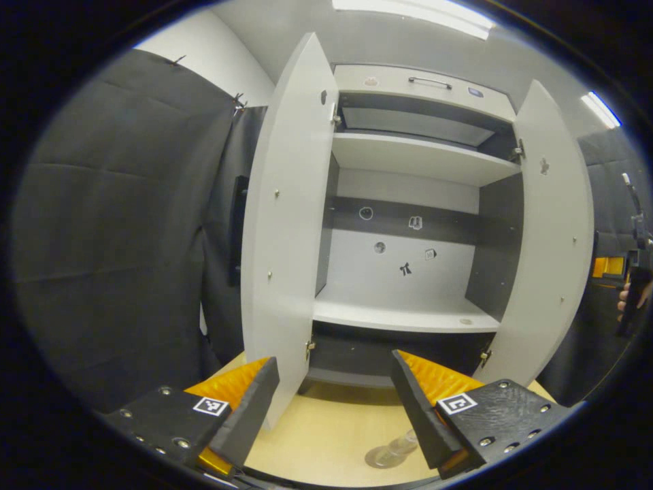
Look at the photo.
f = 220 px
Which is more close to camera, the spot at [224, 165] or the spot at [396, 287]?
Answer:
spot at [396, 287]
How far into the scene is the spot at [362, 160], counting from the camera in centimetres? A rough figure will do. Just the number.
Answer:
59
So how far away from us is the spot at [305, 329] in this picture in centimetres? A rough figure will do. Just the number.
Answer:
41
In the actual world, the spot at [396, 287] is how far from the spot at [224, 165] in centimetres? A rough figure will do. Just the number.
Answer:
103
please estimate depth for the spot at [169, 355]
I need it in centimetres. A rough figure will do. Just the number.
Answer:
64
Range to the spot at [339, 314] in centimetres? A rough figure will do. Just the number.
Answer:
46
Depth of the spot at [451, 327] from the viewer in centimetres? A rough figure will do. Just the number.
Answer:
40
